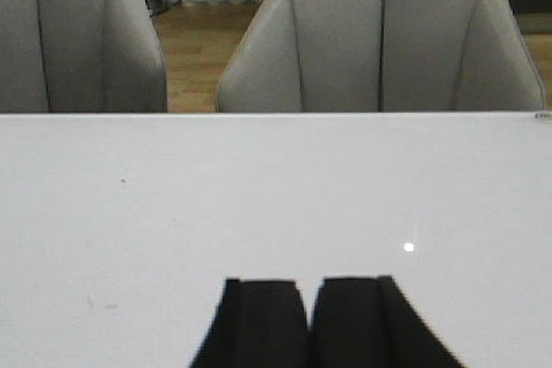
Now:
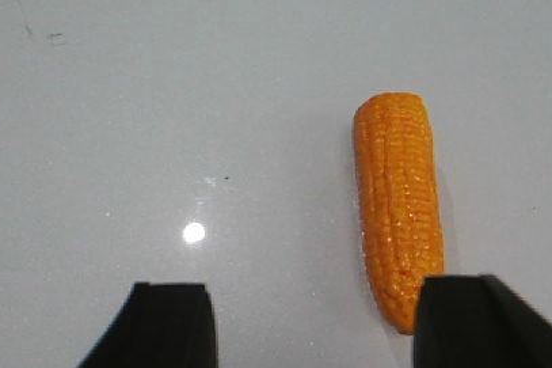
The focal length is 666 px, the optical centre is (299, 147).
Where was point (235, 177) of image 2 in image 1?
out of view
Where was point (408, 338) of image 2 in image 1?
out of view
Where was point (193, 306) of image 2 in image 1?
on the gripper
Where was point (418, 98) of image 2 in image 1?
hidden
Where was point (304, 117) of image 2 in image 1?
out of view
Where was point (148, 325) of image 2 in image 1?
on the gripper
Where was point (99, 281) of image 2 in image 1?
out of view
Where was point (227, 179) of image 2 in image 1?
out of view
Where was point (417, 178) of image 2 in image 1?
out of view
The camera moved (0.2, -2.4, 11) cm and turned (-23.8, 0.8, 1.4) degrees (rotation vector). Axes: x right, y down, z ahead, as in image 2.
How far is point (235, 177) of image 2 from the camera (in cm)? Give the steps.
In image 1: out of view, so can't triangulate
Estimated depth ~ 39.3 cm
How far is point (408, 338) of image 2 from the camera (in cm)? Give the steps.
In image 1: out of view, so can't triangulate
Estimated depth ~ 32.8 cm
